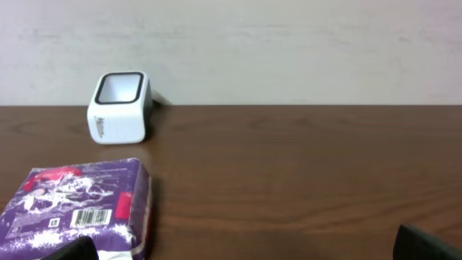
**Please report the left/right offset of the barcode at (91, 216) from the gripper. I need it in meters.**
left by 0.130

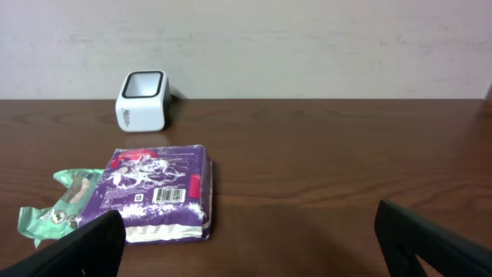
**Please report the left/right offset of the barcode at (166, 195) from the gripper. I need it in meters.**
left by 0.080

